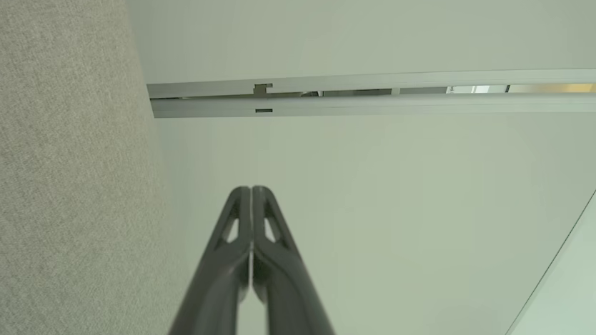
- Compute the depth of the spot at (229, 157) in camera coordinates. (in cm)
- 76.3 cm
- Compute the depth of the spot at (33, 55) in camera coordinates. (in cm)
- 18.4 cm
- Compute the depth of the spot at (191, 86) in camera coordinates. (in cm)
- 66.4 cm
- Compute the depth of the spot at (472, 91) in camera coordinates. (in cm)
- 73.7 cm
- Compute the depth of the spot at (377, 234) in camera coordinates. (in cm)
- 92.9 cm
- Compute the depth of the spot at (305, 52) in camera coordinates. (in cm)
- 64.8 cm
